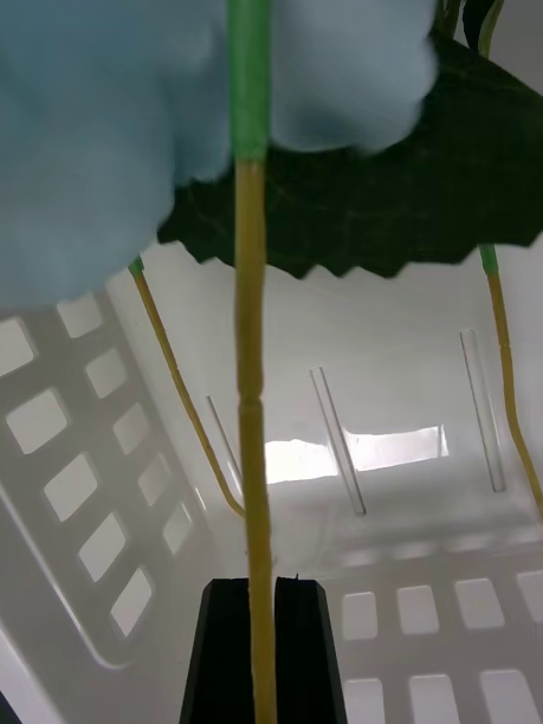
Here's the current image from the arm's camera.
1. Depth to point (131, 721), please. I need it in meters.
0.158m.
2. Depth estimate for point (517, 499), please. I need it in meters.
0.198m.
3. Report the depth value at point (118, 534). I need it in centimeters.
17.2cm.
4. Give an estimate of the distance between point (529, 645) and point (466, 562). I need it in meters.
0.040m.
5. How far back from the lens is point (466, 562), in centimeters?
20.8cm.
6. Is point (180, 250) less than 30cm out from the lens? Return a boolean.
True
